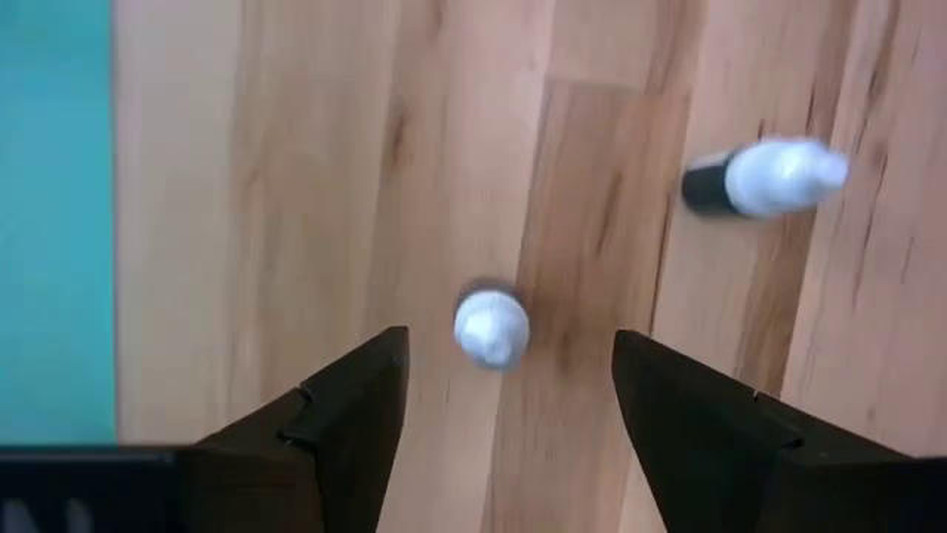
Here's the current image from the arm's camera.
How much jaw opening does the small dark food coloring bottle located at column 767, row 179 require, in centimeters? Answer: Close to 1.8 centimeters.
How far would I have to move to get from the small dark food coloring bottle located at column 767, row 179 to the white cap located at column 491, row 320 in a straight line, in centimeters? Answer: About 6.9 centimeters.
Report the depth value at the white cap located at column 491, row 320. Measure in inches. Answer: Maybe 4.0 inches.
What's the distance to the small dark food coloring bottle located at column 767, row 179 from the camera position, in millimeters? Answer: I'd estimate 106 millimeters.
